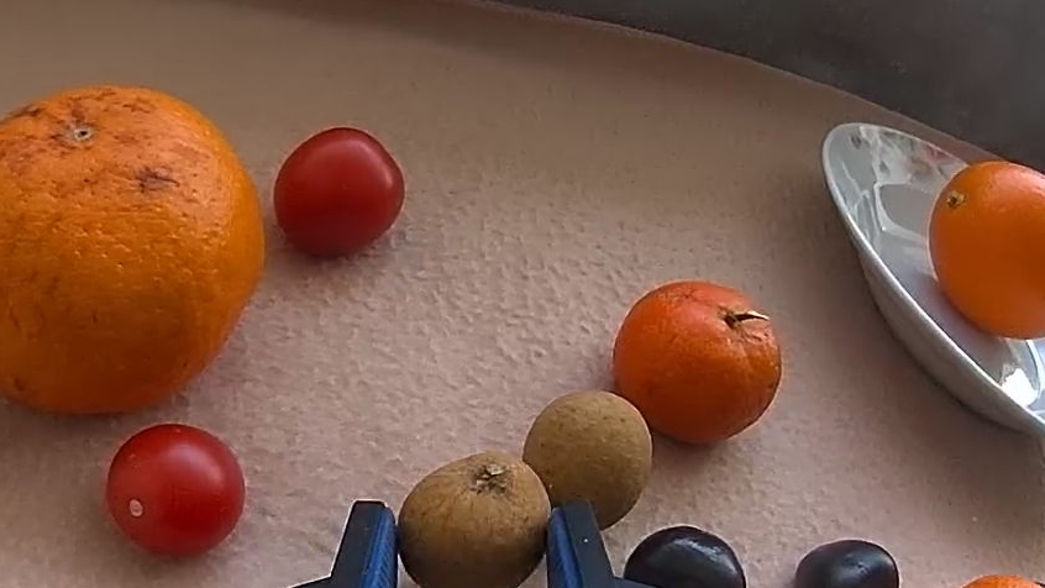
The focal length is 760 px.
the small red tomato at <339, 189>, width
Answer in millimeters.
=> 32
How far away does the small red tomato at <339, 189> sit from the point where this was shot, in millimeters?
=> 180
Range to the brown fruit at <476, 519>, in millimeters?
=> 117
